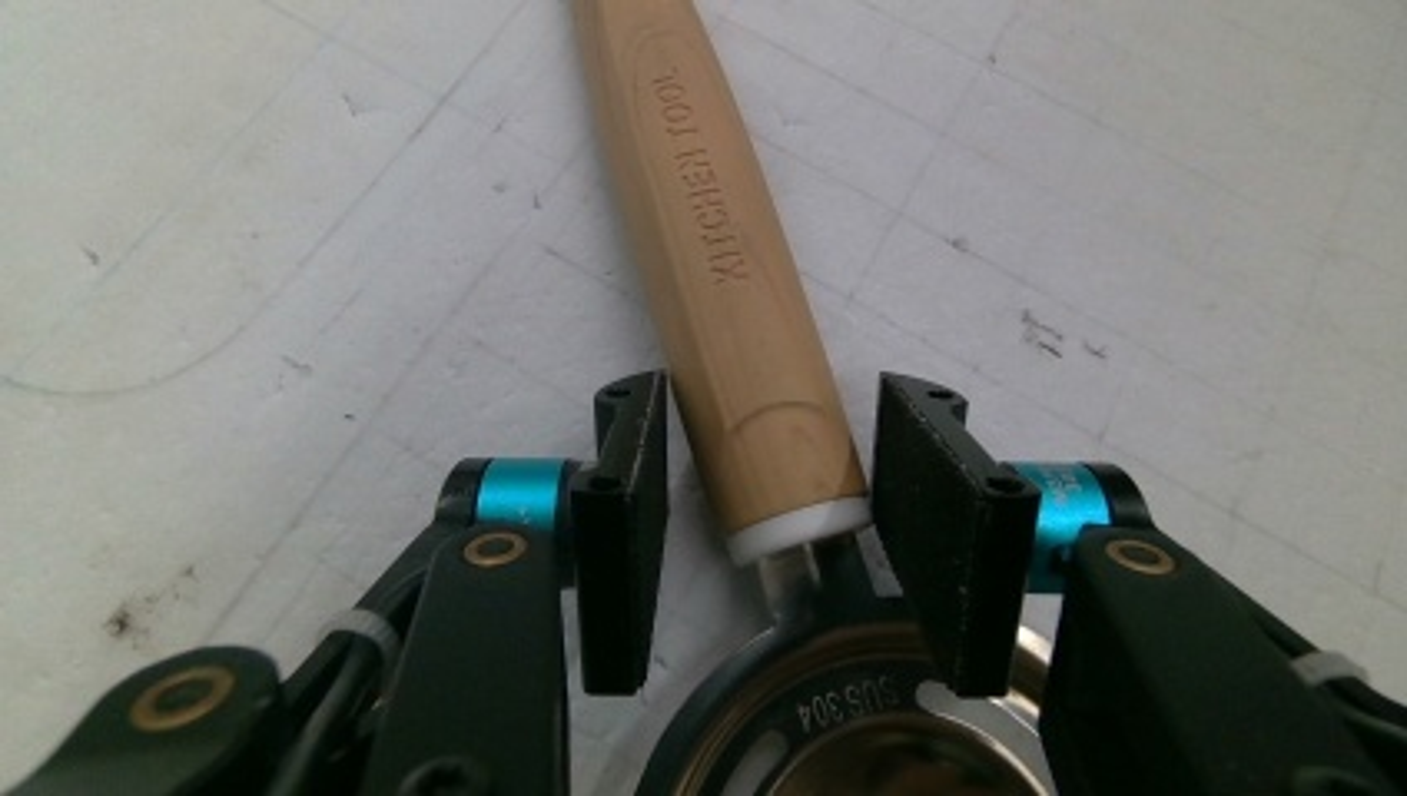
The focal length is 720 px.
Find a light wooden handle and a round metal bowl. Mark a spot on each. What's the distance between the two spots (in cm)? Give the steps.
Light wooden handle: pixel (731, 283), depth ≈ 9.1 cm
Round metal bowl: pixel (831, 737), depth ≈ 8.2 cm
Offset across the image ≈ 5.4 cm
Depth offset = 9.1 - 8.2 = 0.9 cm
Total distance = √(offset across the image² + depth offset²) = √(5.4² + 0.9²) = 5.5 cm
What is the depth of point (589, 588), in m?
0.07
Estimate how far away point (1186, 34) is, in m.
0.14
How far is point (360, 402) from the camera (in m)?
0.11
